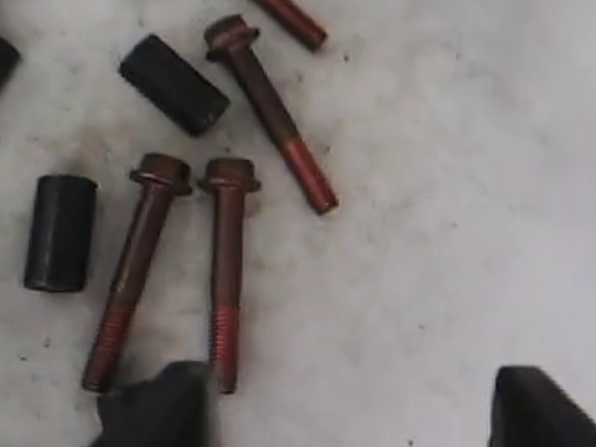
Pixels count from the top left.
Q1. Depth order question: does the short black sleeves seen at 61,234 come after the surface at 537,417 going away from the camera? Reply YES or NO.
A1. YES

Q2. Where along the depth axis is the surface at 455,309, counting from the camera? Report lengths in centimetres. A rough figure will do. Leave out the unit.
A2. 31

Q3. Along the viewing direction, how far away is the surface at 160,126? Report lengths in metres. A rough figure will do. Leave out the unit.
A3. 0.30

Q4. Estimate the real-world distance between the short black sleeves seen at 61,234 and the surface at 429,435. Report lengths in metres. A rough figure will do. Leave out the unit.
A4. 0.13

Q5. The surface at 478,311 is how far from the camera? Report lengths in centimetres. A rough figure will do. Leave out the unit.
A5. 31

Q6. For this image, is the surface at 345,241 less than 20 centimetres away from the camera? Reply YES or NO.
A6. NO

